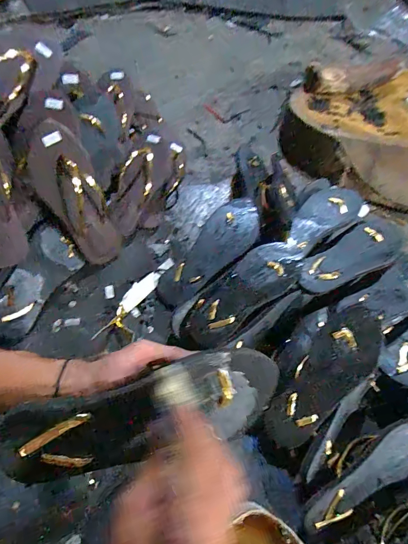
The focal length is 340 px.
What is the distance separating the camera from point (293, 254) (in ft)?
1.95

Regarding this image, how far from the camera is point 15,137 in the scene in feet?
1.76

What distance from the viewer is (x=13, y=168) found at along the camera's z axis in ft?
1.78

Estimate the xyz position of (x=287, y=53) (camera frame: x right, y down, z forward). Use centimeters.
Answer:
(26.8, -70.1, 117.9)

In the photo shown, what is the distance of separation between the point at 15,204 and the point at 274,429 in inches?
21.05

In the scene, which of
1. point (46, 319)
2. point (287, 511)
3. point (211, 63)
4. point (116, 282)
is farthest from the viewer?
point (211, 63)

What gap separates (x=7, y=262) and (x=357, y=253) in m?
0.59

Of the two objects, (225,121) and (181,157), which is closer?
(181,157)

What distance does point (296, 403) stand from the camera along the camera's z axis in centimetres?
50.4

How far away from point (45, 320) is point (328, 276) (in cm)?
48.4

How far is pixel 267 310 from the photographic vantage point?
21.91 inches

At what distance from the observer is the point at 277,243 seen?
606 mm

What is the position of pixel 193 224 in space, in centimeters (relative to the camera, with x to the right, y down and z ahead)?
(-2.2, -9.7, 74.1)

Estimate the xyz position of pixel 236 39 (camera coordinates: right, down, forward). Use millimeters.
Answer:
(104, -743, 1177)

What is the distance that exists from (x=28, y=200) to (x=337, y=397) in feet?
1.87

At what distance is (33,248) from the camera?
22.49 inches

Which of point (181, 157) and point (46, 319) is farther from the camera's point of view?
point (181, 157)

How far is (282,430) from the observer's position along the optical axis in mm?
500

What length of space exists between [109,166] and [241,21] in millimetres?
849

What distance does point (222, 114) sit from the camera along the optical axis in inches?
36.50

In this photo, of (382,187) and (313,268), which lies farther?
(382,187)

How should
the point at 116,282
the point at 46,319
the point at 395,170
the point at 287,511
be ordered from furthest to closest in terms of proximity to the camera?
1. the point at 395,170
2. the point at 116,282
3. the point at 46,319
4. the point at 287,511

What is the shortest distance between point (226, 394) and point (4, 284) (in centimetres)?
41.8
